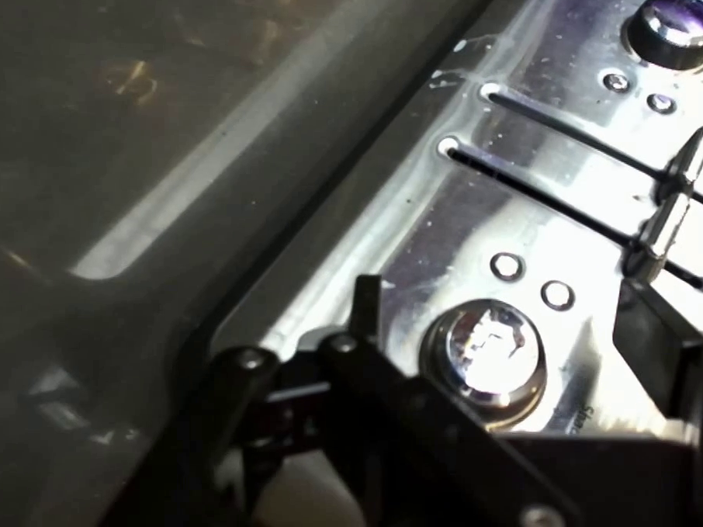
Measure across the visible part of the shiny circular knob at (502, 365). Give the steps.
True span ≈ 3.8 cm
Opposite edges: (441, 315), (538, 395)
Span in pixels = √((538 - 441)² + (395 - 315)²) = 126 px
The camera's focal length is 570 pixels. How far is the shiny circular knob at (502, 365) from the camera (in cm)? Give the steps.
Distance = focal length × true span / span in pixels = 570 × 3.8 / 126 = 17.2 cm
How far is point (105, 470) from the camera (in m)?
0.209
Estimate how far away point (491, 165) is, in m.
0.222
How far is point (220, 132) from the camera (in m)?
0.183
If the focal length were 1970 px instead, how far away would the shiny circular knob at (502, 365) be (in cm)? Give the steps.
Distance = focal length × true span / span in pixels = 1970 × 3.8 / 126 = 59.4 cm
